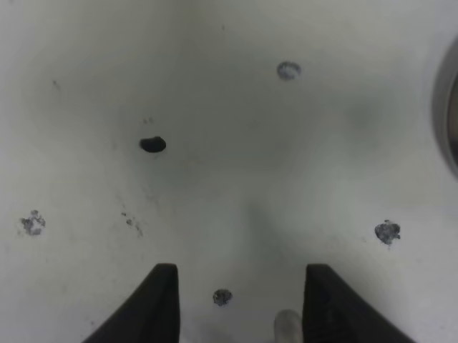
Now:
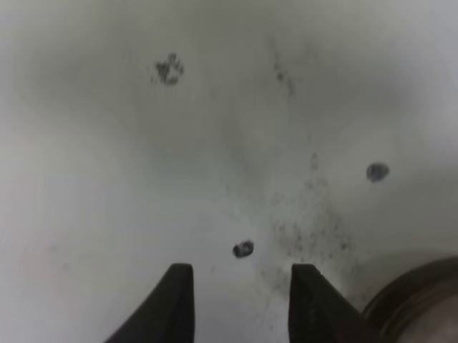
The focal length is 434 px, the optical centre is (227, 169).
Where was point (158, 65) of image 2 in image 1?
[22, 220]
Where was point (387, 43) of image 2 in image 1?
[212, 190]
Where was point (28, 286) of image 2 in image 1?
out of view
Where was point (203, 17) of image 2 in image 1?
[57, 178]
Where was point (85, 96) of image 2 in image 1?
out of view
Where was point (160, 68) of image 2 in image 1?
[25, 222]
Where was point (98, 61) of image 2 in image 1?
out of view
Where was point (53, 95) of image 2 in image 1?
out of view
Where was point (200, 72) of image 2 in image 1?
[58, 224]
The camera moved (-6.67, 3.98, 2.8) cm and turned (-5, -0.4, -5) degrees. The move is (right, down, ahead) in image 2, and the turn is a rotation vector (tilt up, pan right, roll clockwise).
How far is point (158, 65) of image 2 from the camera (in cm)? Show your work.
In image 1: (22, 220)
Lens distortion: small
Corrected for the turn = (22, 220) rotated by (5, 0.4, 5) degrees = (25, 164)
Parallax in x = 25 - 158 = -133 px
Pixels from centre = 25 - 227 = -202 px
Depth = (focal length * move right - pixels from centre * move ahead) / parallax = (434 * (-6.67) - (-202) * 2.8) / (-133) = (-2894.78 - (-565.6)) / (-133) = -2329.18 / (-133) = 17.5 cm
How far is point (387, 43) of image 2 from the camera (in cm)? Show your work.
In image 1: (212, 190)
Lens distortion: small
Corrected for the turn = (212, 190) rotated by (5, 0.4, 5) degrees = (215, 151)
Parallax in x = 215 - 387 = -172 px
Pixels from centre = 215 - 227 = -12 px
Depth = (focal length * move right - pixels from centre * move ahead) / parallax = (434 * (-6.67) - (-12) * 2.8) / (-172) = (-2894.78 - (-33.6)) / (-172) = -2861.18 / (-172) = 16.6 cm
